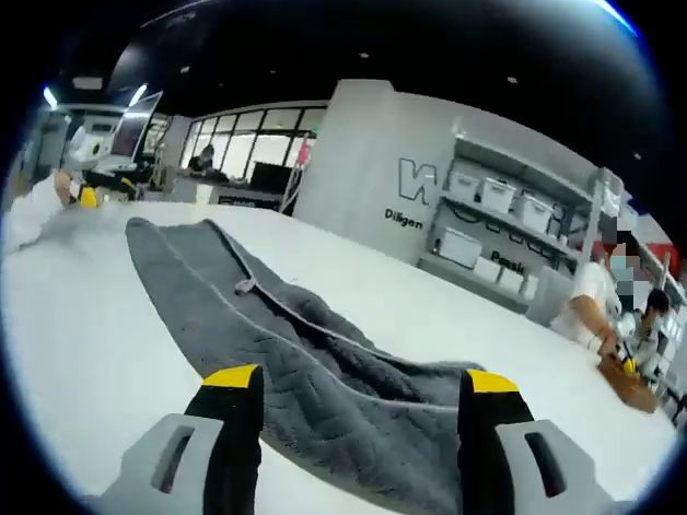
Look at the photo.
Q1. Please give distance of the towel at [287, 343] from pixel [412, 135]. Answer in metres.
A1. 2.80 metres

Q2. Tell me which of the small loop tag at [245, 285] and the towel at [287, 343] is more distant from the lens.
A2. the small loop tag

Q3. distance camera pixel [218, 154]
Answer in metres.
A3. 4.69 metres

Q4. Between pixel [189, 178] and pixel [279, 117], what's closest to the camera?
A4. pixel [189, 178]

